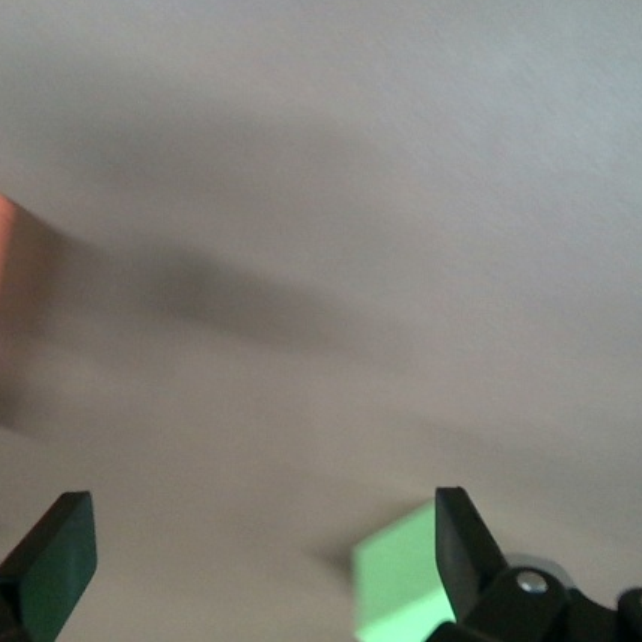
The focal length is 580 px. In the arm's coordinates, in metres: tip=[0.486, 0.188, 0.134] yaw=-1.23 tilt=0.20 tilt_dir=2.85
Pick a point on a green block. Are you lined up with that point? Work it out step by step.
Green block: at (398, 582)
Spot straight below the gripper: (311, 330)
Offset right in the image ≈ 0.046 m
Offset up in the image ≈ -0.116 m
Image right, in the arm's axes = (cos(yaw), sin(yaw)) = (cos(-1.23), sin(-1.23)) = (0.334, -0.942)
Image up, in the arm's axes = (-sin(yaw), cos(yaw)) = (0.942, 0.334)
Move = offset right × image right + offset up × image up = 0.046 × (0.334, -0.942) + (-0.116) × (0.942, 0.334) = (-0.094, -0.082) m
Goal = tip + move = (0.486, 0.188) + (-0.094, -0.082) = (0.392, 0.106) m
Distance to move = √((-0.094)² + (-0.082)²) = 0.125 m
Lined up (within 0.02 m)? 0.125 ≥ 0.02, so no
